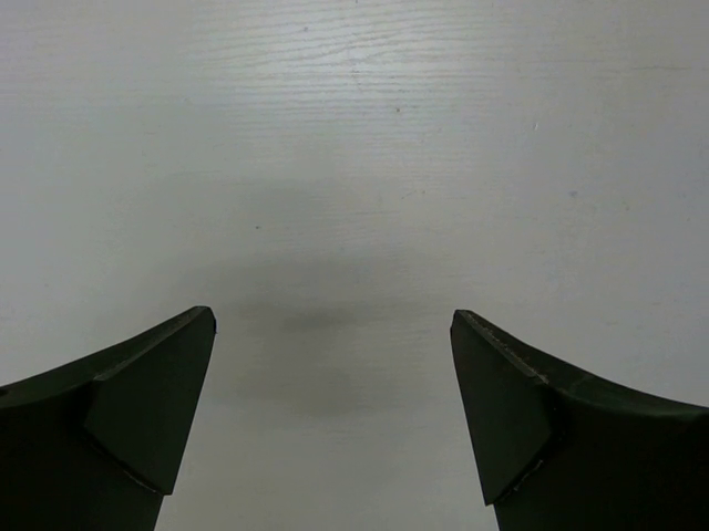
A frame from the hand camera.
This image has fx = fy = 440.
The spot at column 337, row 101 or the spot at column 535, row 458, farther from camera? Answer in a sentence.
In terms of distance to the camera, between the spot at column 337, row 101 and the spot at column 535, row 458 the larger belongs to the spot at column 337, row 101.
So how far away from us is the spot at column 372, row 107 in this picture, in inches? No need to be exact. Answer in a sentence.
Looking through the camera, the spot at column 372, row 107 is about 11 in away.
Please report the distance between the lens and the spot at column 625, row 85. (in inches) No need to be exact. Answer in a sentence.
The camera sees the spot at column 625, row 85 at a depth of 11 in.
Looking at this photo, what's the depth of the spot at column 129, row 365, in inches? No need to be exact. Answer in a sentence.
The range from the camera to the spot at column 129, row 365 is 4 in.
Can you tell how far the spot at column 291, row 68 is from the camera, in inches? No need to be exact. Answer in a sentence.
Looking through the camera, the spot at column 291, row 68 is about 10 in away.
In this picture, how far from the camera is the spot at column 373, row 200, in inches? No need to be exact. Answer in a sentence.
The camera's distance to the spot at column 373, row 200 comes out to 11 in.
